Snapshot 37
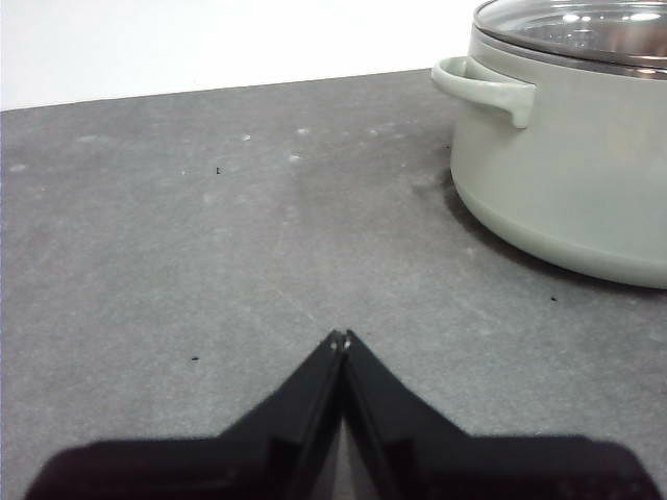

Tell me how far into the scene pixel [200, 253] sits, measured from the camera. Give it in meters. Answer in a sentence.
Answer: It's 0.353m away.
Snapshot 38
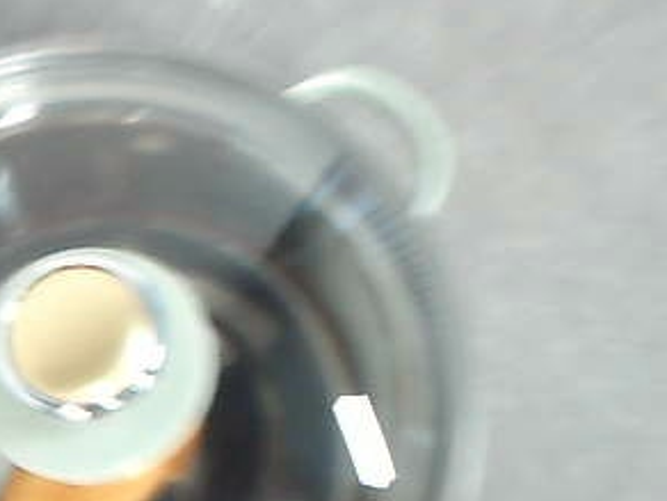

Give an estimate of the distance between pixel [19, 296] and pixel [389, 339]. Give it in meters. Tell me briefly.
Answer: Approximately 0.138m.
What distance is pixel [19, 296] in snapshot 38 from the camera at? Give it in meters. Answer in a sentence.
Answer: It's about 0.273m away.
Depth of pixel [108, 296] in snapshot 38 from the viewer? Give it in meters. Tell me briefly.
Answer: Close to 0.275m.
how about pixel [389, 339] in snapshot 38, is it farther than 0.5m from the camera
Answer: No.
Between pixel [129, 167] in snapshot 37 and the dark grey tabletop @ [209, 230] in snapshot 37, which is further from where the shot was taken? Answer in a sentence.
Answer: Pixel [129, 167] in snapshot 37 is farther.
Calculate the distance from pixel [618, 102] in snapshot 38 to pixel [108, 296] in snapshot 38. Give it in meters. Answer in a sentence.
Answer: It comes to 0.351m.
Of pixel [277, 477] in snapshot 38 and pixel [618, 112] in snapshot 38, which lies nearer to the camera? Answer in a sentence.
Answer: The closer one is pixel [277, 477] in snapshot 38.
